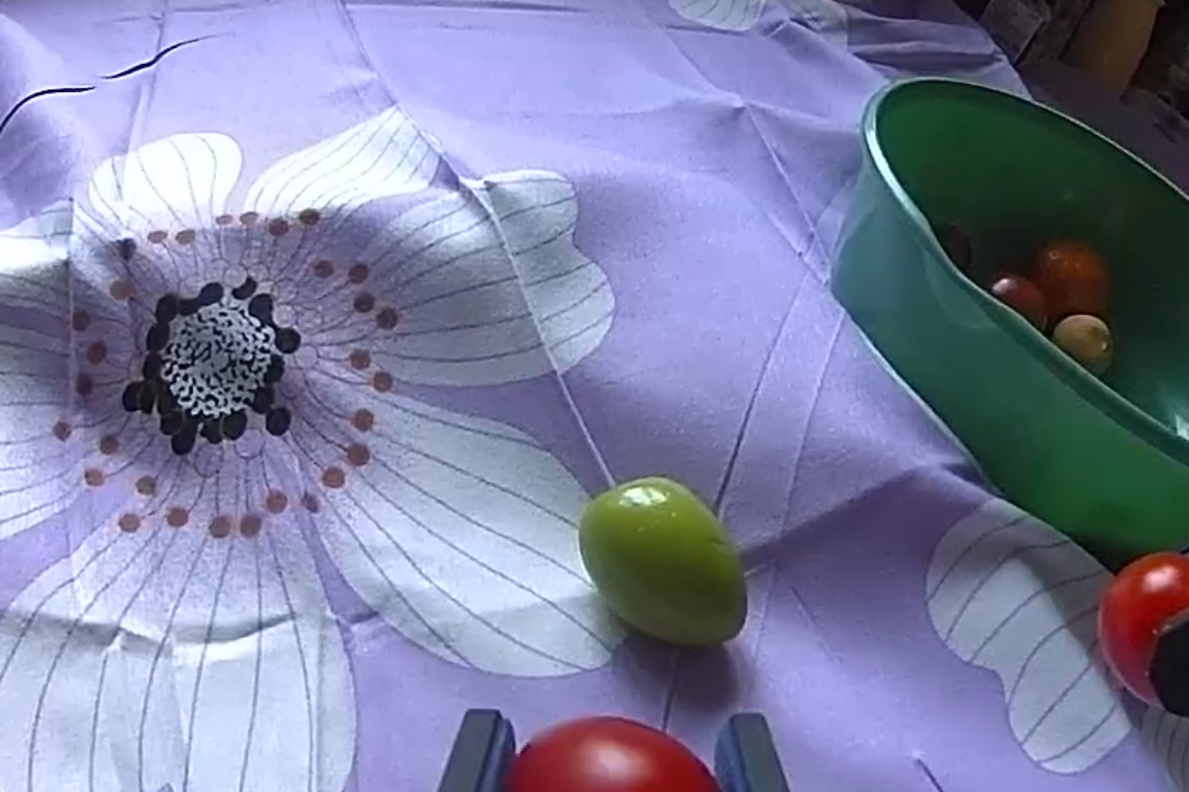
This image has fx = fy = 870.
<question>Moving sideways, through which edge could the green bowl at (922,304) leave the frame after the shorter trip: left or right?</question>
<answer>right</answer>
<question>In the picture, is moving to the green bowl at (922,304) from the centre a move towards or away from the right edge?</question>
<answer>towards</answer>
